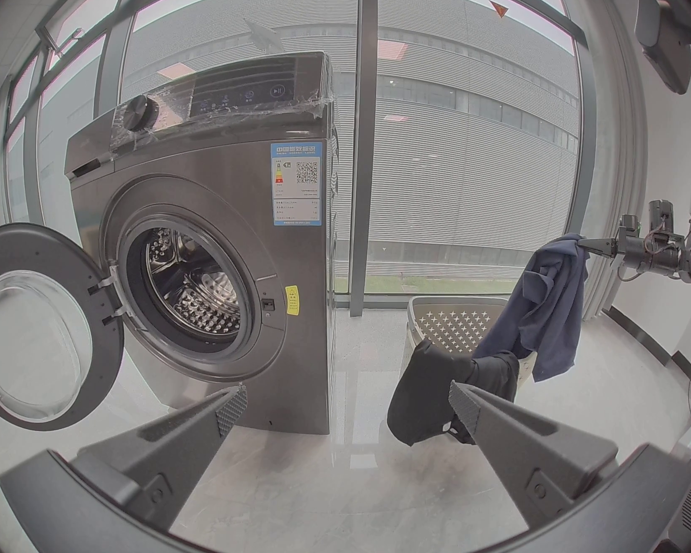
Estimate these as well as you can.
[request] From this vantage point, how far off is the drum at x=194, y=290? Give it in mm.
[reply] roughly 663 millimetres
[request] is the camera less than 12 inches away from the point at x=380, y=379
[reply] no
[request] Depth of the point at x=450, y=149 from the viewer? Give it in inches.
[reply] roughly 36.5 inches
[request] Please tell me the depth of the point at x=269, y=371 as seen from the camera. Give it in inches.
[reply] roughly 16.4 inches
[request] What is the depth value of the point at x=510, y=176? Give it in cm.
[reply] roughly 97.3 centimetres
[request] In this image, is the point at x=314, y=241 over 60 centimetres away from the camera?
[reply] no
